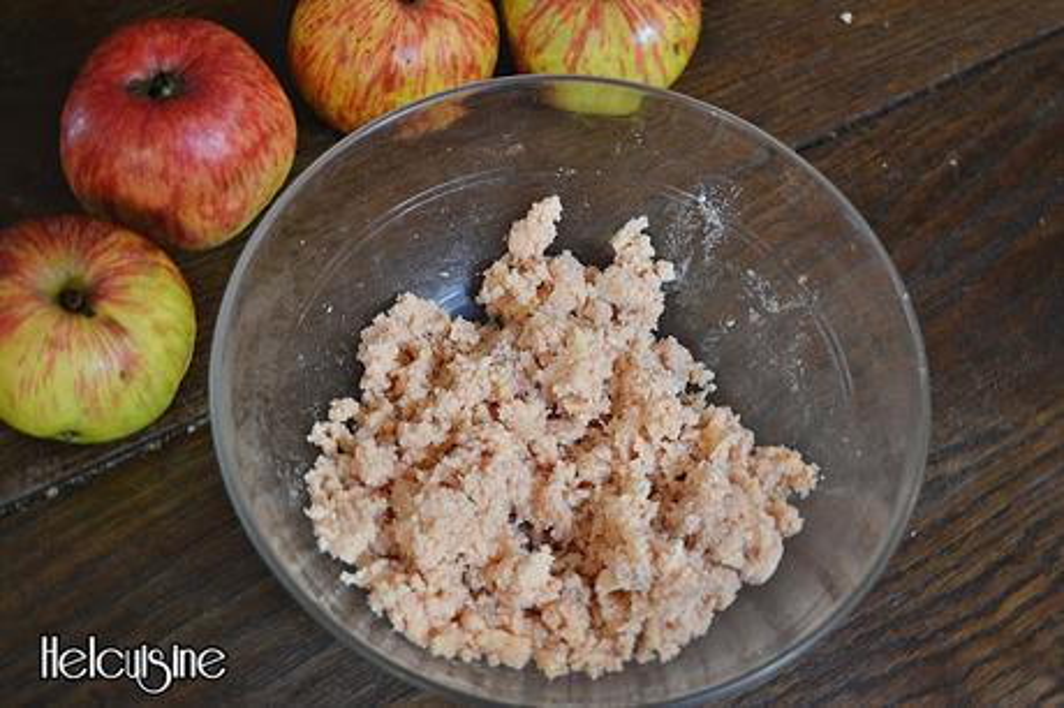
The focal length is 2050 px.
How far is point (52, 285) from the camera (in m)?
0.635
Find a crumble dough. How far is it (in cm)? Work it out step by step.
Pixel: (547, 470)
Opposite edges: (320, 424), (796, 531)
Size in the image = sqrt((796 - 320)^2 + (531 - 424)^2) = 488 px
Real size: about 15.2 cm
Distance from the camera = focal length * real size / size in the image = 2050 * 15.2 / 488 = 63.9 cm
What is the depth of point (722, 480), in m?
0.637
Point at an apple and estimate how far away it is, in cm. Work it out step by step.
Pixel: (176, 133)
Opposite edges: (72, 89), (285, 177)
Size in the image = sqrt((285 - 72)^2 + (177 - 89)^2) = 230 px
Real size: about 7.5 cm
Distance from the camera = focal length * real size / size in the image = 2050 * 7.5 / 230 = 66.8 cm
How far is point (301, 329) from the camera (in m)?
0.669
